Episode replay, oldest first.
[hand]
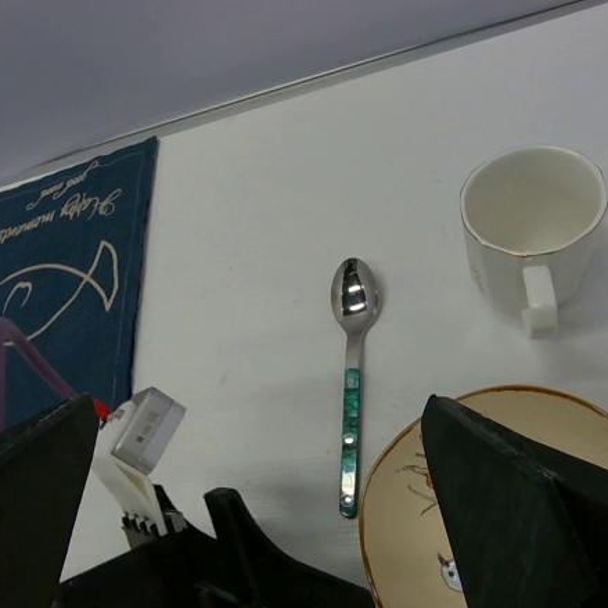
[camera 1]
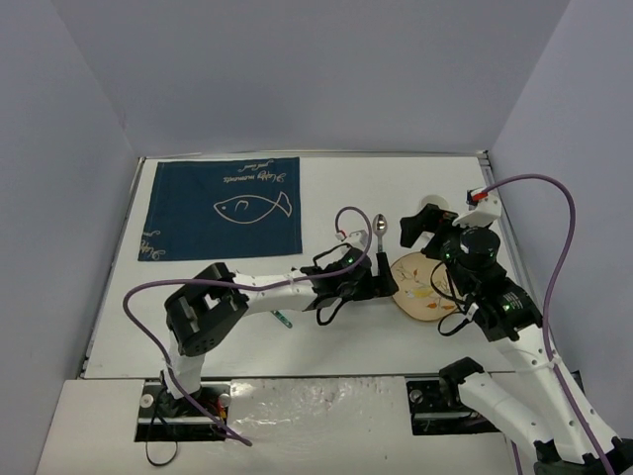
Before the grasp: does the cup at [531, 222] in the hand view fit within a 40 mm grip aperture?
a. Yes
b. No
b
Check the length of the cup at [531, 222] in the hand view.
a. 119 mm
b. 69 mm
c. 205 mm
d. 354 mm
a
